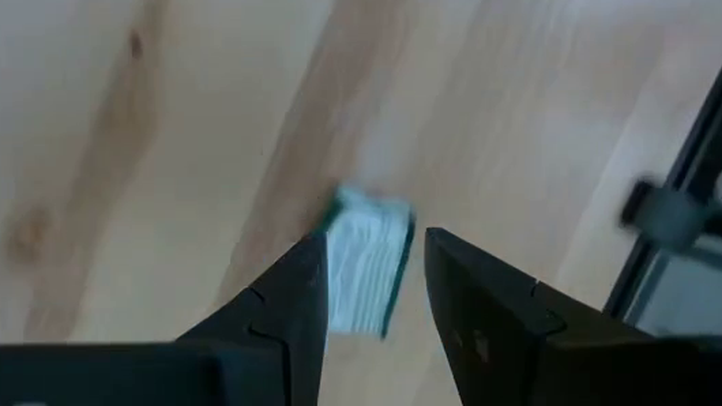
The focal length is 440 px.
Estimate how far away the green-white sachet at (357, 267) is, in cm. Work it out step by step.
Real span ≈ 5.4 cm
Edge pixels: (341, 332), (376, 196)
Span in the image = √((376 - 341)² + (332 - 196)²) = 140 px
Distance = focal length · real span / span in the image = 440 · 5.4 / 140 = 17.0 cm
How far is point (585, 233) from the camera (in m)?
0.220
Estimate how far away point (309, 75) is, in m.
0.143
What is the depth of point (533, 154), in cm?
19.3
